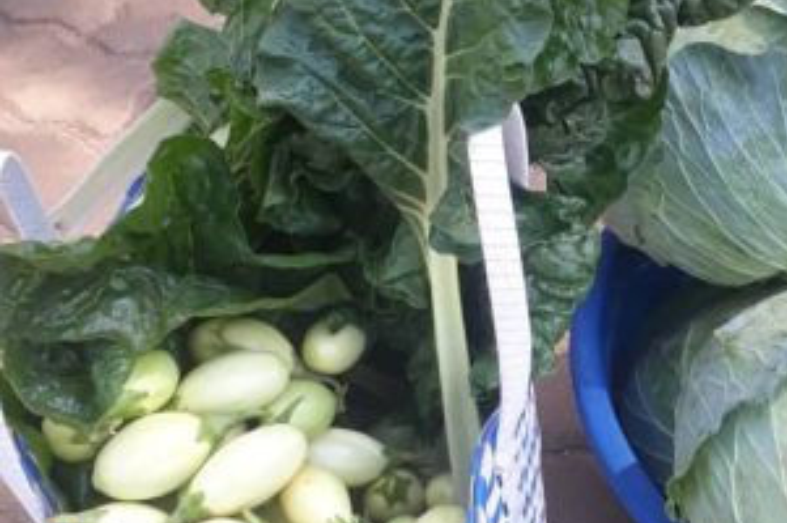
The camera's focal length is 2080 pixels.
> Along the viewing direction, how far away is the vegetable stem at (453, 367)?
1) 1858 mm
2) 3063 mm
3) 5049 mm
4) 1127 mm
4)
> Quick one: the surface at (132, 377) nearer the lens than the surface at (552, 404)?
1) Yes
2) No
1)
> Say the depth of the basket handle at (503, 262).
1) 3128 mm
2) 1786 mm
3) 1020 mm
3)
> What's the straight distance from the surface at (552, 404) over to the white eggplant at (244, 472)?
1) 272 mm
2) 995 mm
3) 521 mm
3)
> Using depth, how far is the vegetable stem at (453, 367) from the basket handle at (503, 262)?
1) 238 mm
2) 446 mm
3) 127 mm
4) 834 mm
3)
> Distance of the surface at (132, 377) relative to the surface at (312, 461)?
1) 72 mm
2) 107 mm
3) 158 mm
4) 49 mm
2)
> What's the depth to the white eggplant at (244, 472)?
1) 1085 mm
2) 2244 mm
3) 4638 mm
1)
